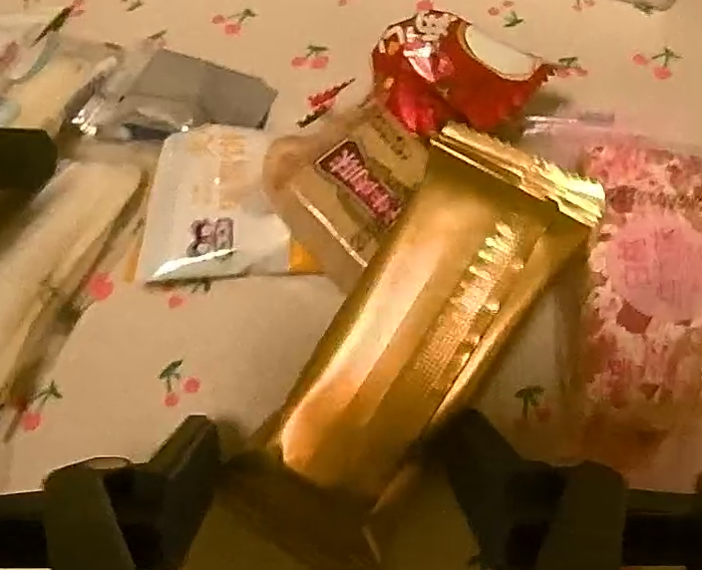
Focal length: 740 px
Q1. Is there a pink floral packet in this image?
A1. yep

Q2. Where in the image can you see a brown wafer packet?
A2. (342, 198)

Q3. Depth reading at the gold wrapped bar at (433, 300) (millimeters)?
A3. 151

